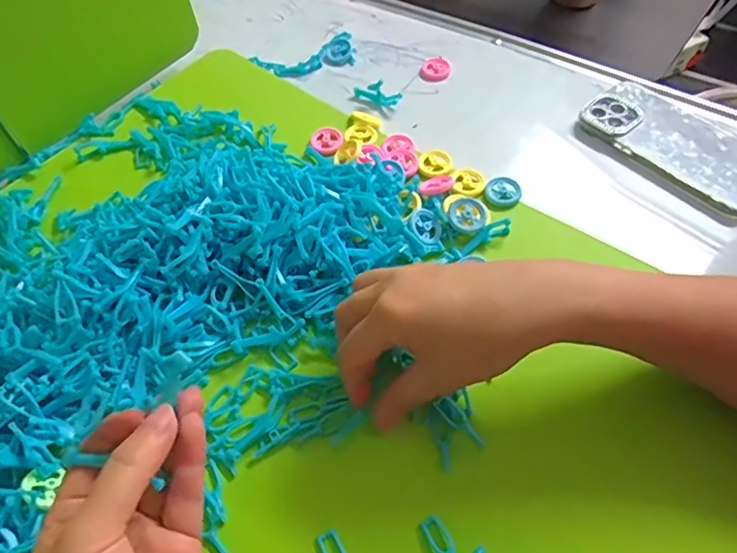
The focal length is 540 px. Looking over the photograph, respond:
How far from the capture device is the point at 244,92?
54.8 centimetres

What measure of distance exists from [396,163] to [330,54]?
0.20 metres

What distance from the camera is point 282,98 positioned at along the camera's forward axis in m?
0.54

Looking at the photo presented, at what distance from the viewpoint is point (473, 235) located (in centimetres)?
41.8

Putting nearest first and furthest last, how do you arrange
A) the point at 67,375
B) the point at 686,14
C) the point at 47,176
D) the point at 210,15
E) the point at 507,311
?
1. the point at 507,311
2. the point at 67,375
3. the point at 47,176
4. the point at 210,15
5. the point at 686,14

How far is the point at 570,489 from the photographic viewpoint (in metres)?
0.32

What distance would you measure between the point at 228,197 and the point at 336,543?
25.0cm

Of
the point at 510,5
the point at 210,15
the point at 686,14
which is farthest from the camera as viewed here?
the point at 686,14

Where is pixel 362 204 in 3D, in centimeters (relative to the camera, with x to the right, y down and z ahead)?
(-0.4, -5.4, 40.9)

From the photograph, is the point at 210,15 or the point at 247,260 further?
the point at 210,15

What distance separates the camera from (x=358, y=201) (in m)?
0.41

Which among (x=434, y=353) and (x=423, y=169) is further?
(x=423, y=169)

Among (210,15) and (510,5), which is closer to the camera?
(210,15)

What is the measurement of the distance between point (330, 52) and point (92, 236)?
32.4 centimetres

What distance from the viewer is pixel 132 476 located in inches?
8.92

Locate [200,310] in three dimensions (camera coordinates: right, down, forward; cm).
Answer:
(-11.9, 2.4, 38.4)

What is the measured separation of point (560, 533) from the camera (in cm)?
31.2

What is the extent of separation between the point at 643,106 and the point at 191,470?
481 mm

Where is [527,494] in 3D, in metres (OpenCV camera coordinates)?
(0.094, 0.129, 0.321)

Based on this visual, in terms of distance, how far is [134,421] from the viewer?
0.811ft

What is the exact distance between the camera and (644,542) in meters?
0.30

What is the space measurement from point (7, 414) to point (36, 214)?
177 millimetres

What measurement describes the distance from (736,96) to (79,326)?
1.30 m
